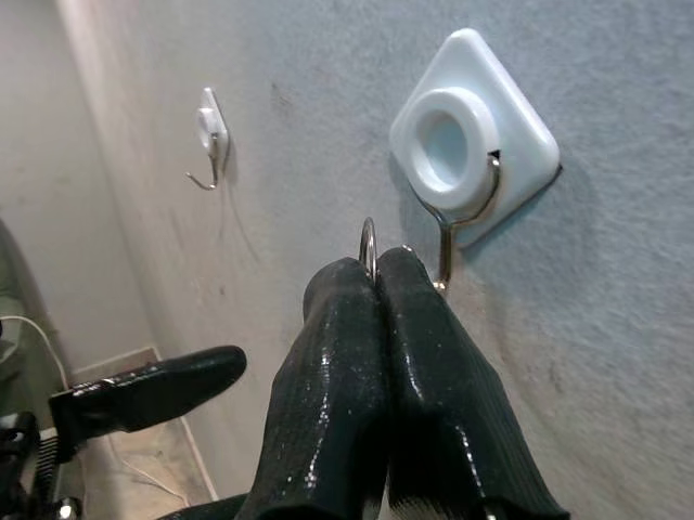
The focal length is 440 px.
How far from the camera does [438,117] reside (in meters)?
0.114

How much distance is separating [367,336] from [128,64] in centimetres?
55.9

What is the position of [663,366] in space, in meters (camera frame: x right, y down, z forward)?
(0.066, 0.023, 0.090)

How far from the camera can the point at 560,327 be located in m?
0.109

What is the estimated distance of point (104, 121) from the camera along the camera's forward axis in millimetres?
814

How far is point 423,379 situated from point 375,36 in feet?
0.378

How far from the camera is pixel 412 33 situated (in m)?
0.123

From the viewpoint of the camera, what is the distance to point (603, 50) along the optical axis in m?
0.083

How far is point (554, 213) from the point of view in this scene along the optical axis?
10.1cm

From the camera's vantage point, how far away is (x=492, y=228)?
11.6 cm

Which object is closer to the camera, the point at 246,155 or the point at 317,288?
the point at 317,288

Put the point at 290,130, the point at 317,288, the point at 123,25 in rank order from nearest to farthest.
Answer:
the point at 317,288 < the point at 290,130 < the point at 123,25

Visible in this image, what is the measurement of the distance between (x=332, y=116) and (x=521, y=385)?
11.6cm

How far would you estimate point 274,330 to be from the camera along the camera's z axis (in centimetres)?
31.3

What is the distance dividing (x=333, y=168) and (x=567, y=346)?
0.111 metres

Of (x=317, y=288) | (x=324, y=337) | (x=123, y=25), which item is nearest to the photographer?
(x=324, y=337)

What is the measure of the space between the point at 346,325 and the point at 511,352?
0.255 feet

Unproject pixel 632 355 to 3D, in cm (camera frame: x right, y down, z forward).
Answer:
(6.2, 2.2, 9.5)

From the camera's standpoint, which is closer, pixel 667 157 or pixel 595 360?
pixel 667 157

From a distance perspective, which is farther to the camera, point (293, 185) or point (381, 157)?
point (293, 185)

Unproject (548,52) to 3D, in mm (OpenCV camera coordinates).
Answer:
(42, -43, 92)

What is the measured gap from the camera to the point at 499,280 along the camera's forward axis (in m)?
0.121
